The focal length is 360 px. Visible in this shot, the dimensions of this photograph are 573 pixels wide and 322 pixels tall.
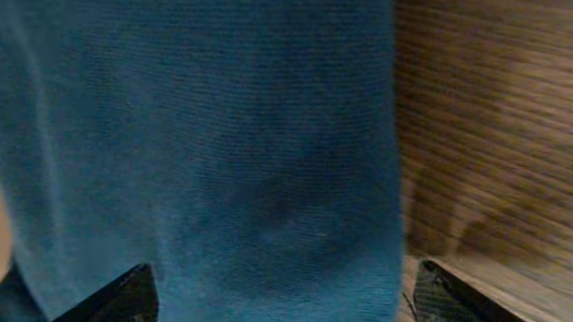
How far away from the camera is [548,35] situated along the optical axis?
80 mm

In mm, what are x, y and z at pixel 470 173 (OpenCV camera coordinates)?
(49, 3, 94)

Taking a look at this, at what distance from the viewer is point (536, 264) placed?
0.296ft

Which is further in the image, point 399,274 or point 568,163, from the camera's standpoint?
point 399,274

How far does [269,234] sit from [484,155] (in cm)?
6.4

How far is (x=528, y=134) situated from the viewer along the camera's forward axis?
0.283 feet

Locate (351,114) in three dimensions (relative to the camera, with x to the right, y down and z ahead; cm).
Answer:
(1.7, -1.2, 9.1)

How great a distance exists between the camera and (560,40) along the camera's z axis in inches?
3.13

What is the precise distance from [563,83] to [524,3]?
0.021m

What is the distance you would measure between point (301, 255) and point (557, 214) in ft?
0.220

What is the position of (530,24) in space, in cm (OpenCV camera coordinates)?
(5.7, -3.2, 8.2)

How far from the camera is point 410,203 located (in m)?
0.104

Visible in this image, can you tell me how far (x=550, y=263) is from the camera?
0.089 metres

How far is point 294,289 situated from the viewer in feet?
0.356

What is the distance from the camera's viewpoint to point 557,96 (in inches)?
3.22

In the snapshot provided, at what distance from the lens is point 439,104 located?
9.5cm

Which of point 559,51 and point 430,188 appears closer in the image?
point 559,51

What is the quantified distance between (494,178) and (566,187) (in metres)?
0.015

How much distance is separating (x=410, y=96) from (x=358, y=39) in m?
0.024

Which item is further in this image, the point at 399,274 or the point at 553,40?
the point at 399,274
